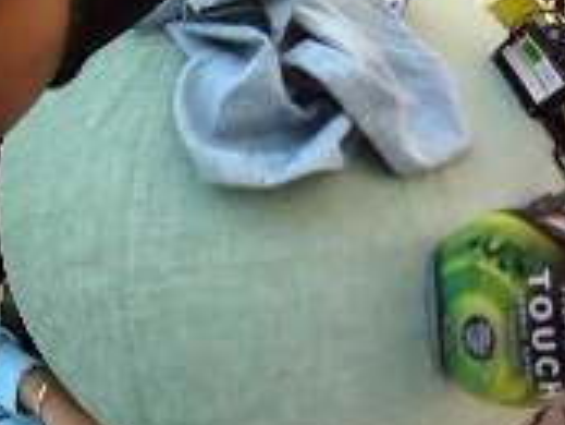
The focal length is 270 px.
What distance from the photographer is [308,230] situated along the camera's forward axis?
0.163 m

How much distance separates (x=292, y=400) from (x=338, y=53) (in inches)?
8.46

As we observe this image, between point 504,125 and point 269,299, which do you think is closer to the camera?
point 269,299

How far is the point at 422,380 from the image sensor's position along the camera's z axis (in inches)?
5.52

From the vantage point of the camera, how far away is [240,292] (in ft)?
0.481

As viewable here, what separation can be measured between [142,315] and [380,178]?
18.0cm

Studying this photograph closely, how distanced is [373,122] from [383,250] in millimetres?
83

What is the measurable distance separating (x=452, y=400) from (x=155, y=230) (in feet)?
0.778

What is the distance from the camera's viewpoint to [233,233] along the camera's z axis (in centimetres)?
15.7

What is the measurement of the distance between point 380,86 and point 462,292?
0.452ft

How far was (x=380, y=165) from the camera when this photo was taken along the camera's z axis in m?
0.186

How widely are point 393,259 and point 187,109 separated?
165 mm

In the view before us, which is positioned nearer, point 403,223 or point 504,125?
point 403,223

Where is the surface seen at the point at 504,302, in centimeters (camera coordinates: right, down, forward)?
(11.2, 4.8, 9.9)

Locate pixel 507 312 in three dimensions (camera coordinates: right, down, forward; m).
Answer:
(0.112, 0.052, 0.096)

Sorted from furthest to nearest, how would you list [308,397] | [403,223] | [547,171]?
[547,171] → [403,223] → [308,397]

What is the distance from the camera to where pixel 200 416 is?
0.119 metres

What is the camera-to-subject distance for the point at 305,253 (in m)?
0.158

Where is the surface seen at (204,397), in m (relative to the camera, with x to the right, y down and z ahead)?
(-0.048, 0.102, 0.124)

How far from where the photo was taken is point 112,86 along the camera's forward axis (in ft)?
0.591

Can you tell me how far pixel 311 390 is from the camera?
0.133 metres

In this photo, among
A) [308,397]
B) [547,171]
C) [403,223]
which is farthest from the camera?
[547,171]

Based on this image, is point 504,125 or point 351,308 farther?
point 504,125
